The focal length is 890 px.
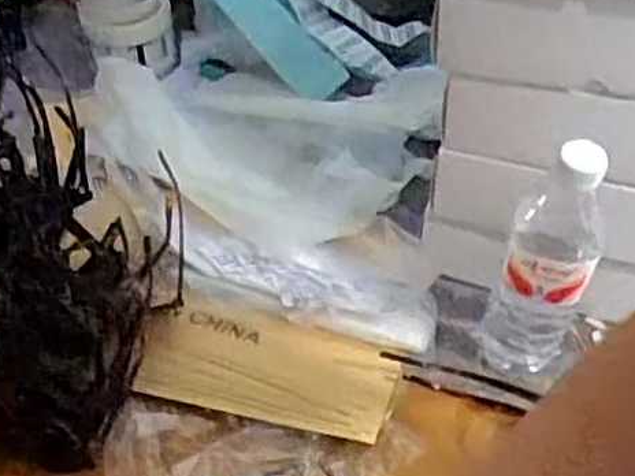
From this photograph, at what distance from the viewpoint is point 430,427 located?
68.1 cm

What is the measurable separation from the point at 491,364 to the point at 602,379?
36.2cm

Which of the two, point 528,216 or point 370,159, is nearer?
point 528,216

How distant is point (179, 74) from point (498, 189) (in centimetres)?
42.5

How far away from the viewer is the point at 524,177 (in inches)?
27.46

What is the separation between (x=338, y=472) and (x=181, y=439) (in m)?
0.127

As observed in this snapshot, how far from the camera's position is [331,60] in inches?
37.58

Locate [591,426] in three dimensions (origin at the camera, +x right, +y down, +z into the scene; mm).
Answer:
(116, 80, 378)

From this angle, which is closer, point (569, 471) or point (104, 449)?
point (569, 471)

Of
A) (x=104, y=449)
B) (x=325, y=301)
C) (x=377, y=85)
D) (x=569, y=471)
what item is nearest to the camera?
(x=569, y=471)

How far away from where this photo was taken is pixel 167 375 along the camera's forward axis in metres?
0.693

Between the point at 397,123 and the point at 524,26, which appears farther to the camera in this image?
the point at 397,123

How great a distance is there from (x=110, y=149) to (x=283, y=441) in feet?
1.081

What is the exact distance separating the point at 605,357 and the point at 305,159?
53.5cm

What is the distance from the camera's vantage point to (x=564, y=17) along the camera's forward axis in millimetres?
617

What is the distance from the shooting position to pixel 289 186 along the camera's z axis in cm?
84.7

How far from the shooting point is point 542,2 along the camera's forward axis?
0.613 m

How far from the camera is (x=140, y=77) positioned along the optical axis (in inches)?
33.41

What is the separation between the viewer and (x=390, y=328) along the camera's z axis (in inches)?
28.41

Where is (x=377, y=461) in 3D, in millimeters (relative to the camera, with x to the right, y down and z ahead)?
(43, 162, 640)

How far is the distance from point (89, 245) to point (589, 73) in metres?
0.410

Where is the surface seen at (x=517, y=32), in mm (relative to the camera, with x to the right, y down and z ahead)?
(139, -143, 630)

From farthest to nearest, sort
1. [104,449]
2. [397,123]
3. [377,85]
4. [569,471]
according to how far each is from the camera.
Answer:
[377,85], [397,123], [104,449], [569,471]
